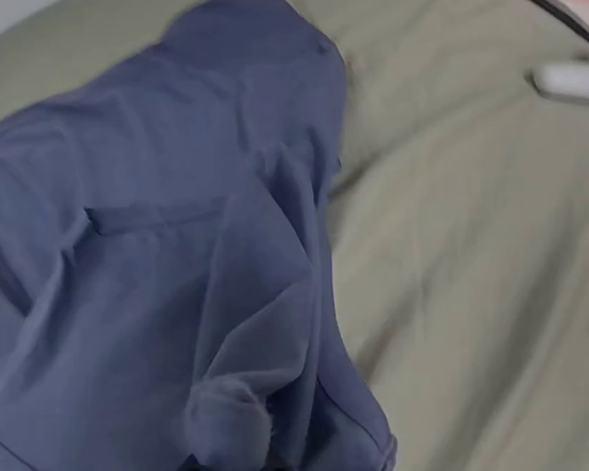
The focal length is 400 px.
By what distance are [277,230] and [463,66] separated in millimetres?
249

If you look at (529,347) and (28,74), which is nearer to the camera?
(529,347)

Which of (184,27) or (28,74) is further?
(28,74)

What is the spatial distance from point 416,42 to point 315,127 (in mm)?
175

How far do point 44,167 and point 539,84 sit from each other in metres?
0.452

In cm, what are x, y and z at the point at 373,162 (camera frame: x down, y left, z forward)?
(-5.1, -5.5, 27.5)

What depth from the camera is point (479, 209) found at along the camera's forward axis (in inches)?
9.53

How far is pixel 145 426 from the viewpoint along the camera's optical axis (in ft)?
0.576

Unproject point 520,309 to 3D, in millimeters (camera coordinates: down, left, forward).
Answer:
(37, -127, 201)

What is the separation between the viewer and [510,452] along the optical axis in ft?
0.520

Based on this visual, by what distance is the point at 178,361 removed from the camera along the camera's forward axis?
19.4cm

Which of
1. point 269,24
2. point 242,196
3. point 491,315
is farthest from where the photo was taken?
point 269,24

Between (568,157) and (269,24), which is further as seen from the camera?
(269,24)

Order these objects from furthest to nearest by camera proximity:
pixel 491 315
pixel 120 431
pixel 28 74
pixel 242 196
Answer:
pixel 28 74, pixel 242 196, pixel 491 315, pixel 120 431

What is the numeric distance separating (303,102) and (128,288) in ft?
0.620

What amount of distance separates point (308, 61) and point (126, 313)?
259 mm

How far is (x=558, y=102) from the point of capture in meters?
0.291

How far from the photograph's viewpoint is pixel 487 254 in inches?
8.81

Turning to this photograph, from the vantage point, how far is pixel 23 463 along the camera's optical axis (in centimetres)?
16.6

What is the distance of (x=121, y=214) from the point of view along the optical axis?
0.865 feet

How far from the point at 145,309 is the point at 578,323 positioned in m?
0.248

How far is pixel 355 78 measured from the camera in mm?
335

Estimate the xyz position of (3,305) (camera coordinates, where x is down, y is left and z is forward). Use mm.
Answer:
(46, 209, 234)
